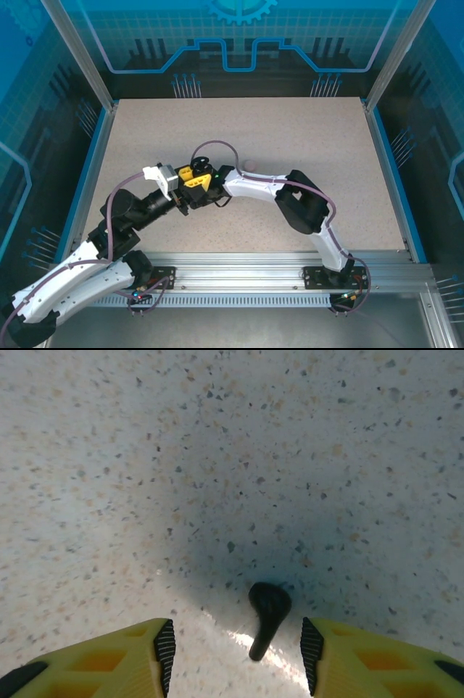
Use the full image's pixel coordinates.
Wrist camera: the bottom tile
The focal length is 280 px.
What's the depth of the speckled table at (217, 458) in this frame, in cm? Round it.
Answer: 11 cm
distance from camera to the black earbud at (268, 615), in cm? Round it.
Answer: 10 cm
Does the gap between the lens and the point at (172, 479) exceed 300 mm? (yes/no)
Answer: No
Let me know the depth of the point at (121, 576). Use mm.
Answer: 131 mm
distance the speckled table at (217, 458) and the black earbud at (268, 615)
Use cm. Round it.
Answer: 6 cm
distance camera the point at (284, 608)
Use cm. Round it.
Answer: 10 cm
